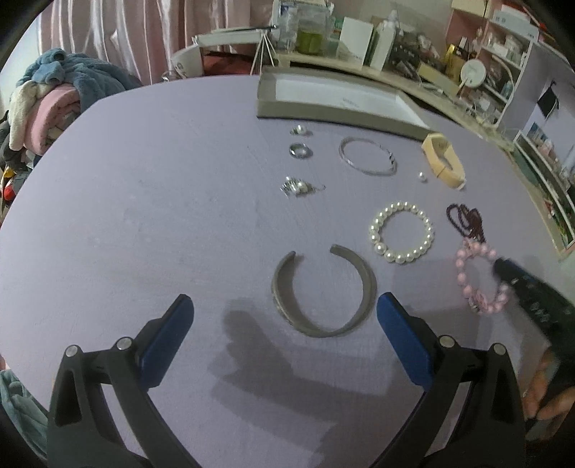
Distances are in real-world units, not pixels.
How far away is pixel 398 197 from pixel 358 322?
0.441 ft

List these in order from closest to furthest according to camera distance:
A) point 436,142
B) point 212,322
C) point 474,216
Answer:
point 212,322, point 474,216, point 436,142

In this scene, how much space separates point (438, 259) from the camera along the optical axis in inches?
6.60

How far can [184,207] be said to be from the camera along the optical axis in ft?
0.560

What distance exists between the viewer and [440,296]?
0.148 meters

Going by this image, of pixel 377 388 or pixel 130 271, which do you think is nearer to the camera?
pixel 377 388

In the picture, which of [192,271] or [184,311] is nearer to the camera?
[184,311]

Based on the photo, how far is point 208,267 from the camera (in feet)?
0.477

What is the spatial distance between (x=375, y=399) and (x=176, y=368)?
5.04 inches

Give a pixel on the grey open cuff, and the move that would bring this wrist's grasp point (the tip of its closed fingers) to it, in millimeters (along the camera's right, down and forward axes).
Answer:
[323,292], offset (25, 3, 13)

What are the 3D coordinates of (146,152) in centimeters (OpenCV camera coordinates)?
(-16.5, -9.8, 20.8)

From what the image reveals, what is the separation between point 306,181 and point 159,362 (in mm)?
180

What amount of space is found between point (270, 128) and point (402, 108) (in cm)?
30.7

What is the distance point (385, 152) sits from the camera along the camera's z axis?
0.246 m

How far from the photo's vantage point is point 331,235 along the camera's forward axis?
169 millimetres

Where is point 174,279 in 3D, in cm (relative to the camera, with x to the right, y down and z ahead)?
(-7.8, 3.0, 13.7)

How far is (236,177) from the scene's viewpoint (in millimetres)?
193

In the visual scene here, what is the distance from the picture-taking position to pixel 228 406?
0.321 ft
